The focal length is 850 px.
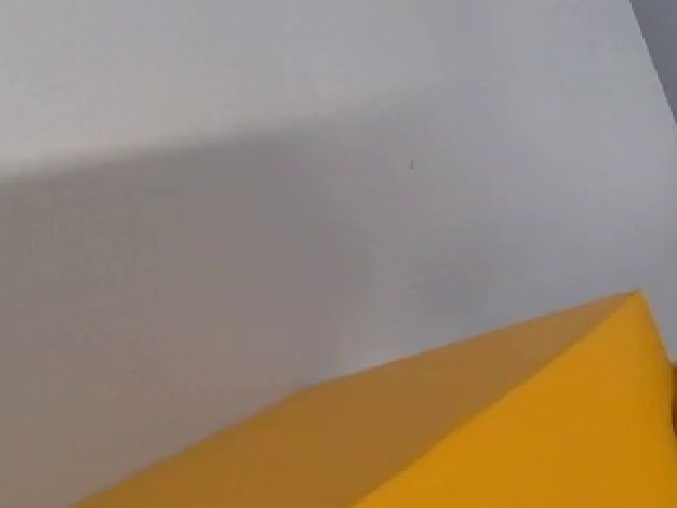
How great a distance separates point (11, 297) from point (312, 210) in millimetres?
119

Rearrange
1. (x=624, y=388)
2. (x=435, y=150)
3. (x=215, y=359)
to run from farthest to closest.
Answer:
(x=435, y=150), (x=215, y=359), (x=624, y=388)

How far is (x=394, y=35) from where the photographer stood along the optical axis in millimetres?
358

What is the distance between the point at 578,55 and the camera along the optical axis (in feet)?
1.699

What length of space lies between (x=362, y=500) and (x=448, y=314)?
0.721 feet

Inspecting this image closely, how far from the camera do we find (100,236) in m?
0.209

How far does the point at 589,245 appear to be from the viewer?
45.4 cm

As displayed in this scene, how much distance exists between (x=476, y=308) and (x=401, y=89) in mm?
91

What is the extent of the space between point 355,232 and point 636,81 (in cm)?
35.7

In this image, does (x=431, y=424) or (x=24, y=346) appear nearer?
(x=431, y=424)

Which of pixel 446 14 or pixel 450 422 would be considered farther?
pixel 446 14

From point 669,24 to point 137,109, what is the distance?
0.530 m

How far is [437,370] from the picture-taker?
191 millimetres

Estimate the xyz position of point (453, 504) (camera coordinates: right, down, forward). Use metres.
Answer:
(0.017, 0.037, 0.126)

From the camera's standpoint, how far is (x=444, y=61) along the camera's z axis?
0.385 meters

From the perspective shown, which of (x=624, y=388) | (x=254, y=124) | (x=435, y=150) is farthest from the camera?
(x=435, y=150)

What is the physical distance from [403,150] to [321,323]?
0.096m

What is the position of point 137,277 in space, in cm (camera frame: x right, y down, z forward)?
(-5.2, 0.6, 21.5)

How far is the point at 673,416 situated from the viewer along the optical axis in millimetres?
196

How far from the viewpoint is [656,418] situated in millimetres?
188

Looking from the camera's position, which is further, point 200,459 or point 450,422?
point 200,459

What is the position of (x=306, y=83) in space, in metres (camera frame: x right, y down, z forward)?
(-0.012, -0.058, 0.300)

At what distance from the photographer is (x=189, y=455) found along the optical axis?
7.78 inches
